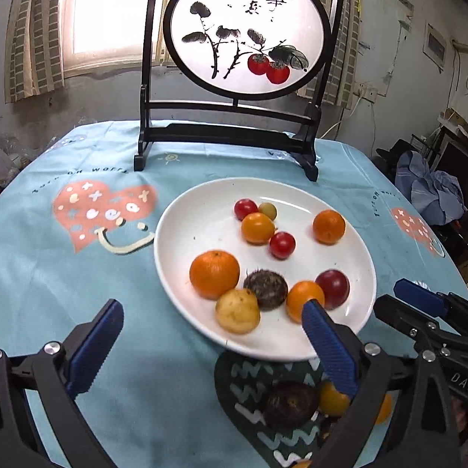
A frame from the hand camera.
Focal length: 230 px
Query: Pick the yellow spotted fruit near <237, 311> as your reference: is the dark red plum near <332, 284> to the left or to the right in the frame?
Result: Right
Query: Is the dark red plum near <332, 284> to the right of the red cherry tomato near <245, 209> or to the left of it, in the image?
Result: Right
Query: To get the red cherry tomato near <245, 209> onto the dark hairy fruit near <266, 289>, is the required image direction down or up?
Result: Down
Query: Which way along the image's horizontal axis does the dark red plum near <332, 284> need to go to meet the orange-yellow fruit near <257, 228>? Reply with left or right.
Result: Left
